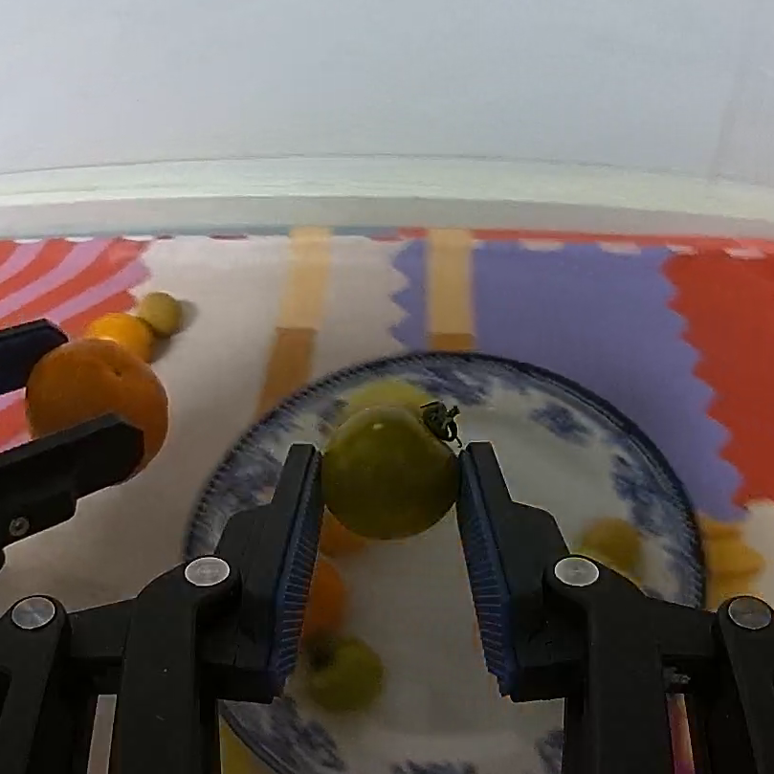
Q1. Would you say the blue-patterned plate seen at (650, 486) is farther from the viewer than the green fruit seen at (388, 481), or closer to the viewer?
1: closer
2: farther
A1. 2

Q2. Is the green fruit seen at (388, 481) too wide relative to a 7 cm gripper opening?
1: No
2: Yes
A2. 1

Q3. So in this shot, is the blue-patterned plate seen at (650, 486) right or left of the green fruit seen at (388, 481)?
1: left
2: right
A3. 2

